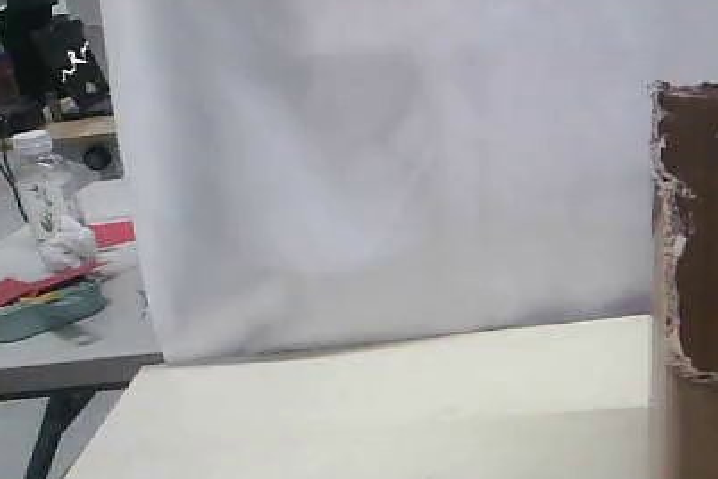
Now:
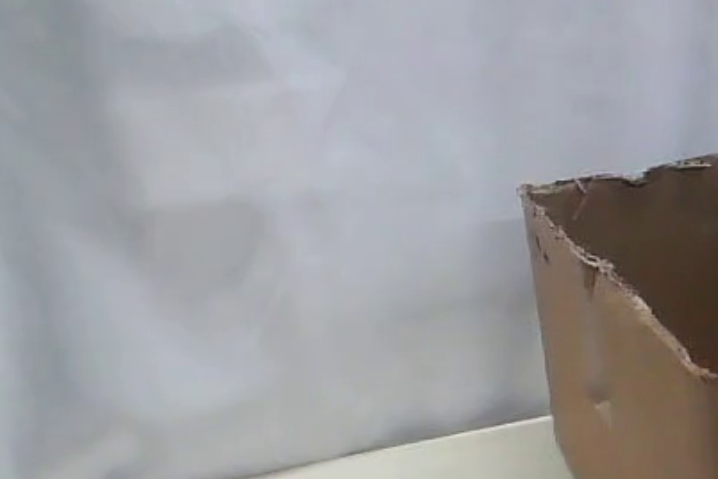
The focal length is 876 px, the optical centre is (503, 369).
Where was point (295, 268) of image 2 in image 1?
[445, 132]
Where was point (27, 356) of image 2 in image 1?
[189, 199]
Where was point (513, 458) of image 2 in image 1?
[647, 346]
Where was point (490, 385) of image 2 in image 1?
[629, 272]
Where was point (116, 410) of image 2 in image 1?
[266, 262]
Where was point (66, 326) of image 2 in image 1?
[226, 173]
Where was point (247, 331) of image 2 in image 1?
[393, 194]
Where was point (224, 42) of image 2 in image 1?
out of view
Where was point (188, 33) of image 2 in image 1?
out of view
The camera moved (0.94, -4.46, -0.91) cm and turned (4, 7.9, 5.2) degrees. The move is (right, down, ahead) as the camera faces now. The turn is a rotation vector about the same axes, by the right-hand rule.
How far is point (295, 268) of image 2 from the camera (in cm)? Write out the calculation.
In image 1: (445, 132)
Lens distortion: small
Without the rotation = (445, 132) rotated by (-4, -7.9, -5.2) degrees = (305, 204)
Shift in y = 204 - 268 = -64 px
Pixels from centre = 204 - 369 = -165 px
Depth = (focal length * move down - pixels from centre * move ahead) / shift = (876 * (-4.46) - (-165) * (-0.91)) / (-64) = (-3906.96 - 150.15) / (-64) = -4057.11 / (-64) = 63.4 cm
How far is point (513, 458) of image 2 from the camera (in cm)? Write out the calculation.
In image 1: (647, 346)
Lens distortion: small
Without the rotation = (647, 346) rotated by (-4, -7.9, -5.2) degrees = (525, 400)
Shift in y = 400 - 458 = -58 px
Pixels from centre = 400 - 369 = 31 px
Depth = (focal length * move down - pixels from centre * move ahead) / shift = (876 * (-4.46) - 31 * (-0.91)) / (-58) = (-3906.96 - (-28.21)) / (-58) = -3878.75 / (-58) = 66.9 cm
